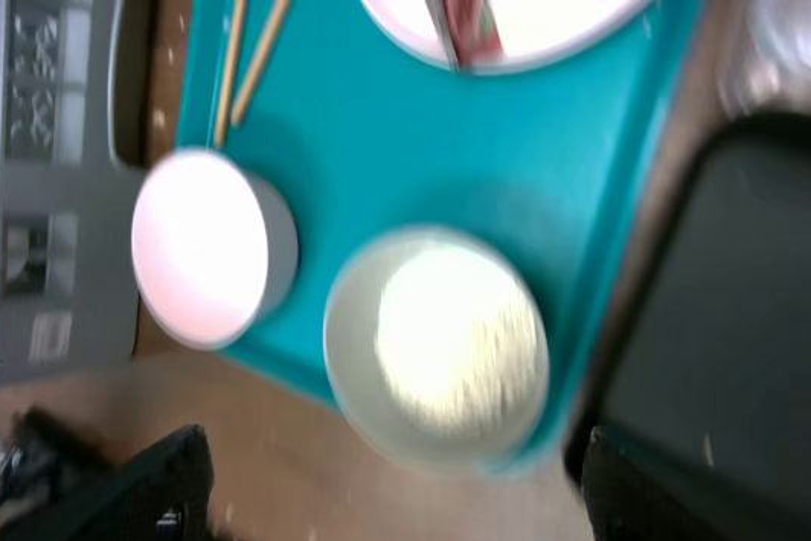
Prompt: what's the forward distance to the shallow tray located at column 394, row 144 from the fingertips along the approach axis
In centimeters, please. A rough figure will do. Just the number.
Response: 23

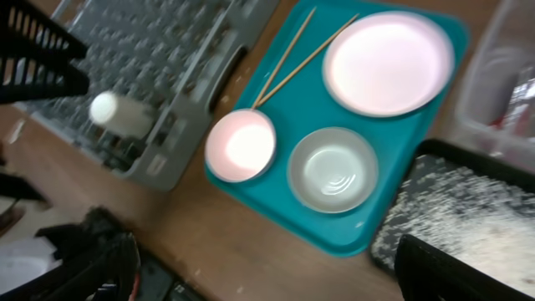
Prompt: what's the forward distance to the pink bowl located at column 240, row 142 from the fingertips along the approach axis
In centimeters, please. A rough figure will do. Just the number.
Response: 35

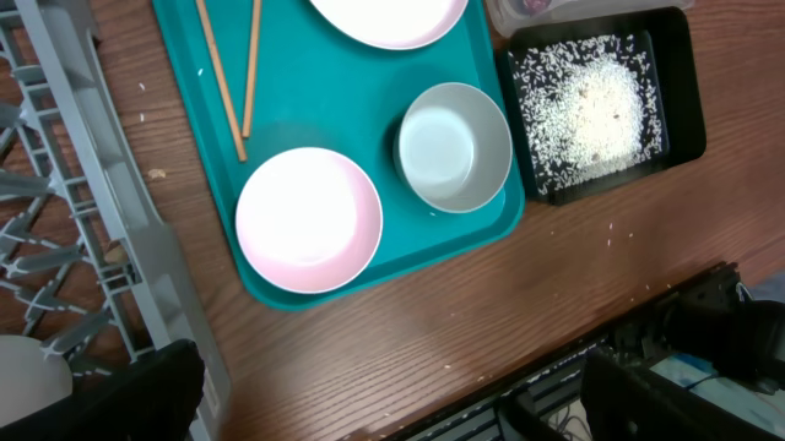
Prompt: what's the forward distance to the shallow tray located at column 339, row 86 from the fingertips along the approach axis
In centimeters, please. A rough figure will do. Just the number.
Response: 32

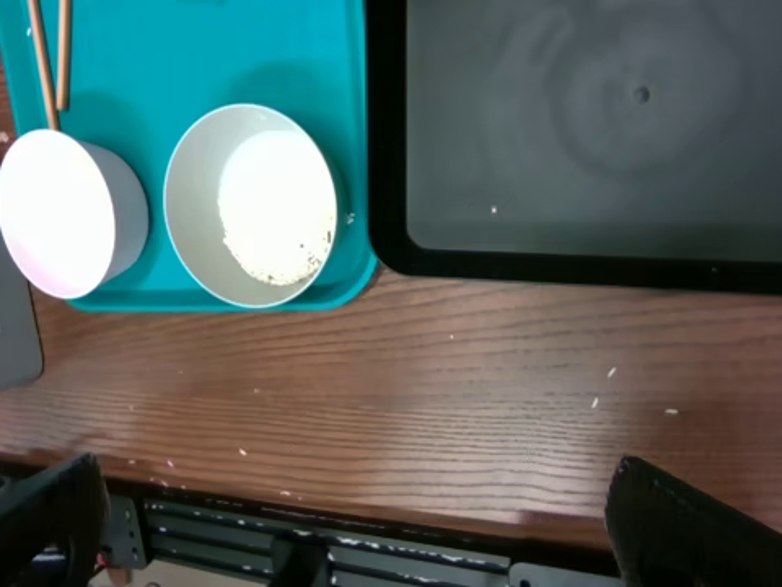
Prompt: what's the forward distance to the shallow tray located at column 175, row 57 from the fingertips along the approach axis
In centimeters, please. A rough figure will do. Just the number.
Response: 33

